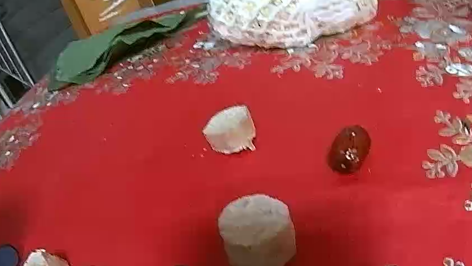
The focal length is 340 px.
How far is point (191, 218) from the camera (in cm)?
18.1
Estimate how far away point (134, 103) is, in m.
0.29
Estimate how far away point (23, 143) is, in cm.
31.4
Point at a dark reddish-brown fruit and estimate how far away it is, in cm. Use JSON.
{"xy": [350, 147], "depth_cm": 17.0}
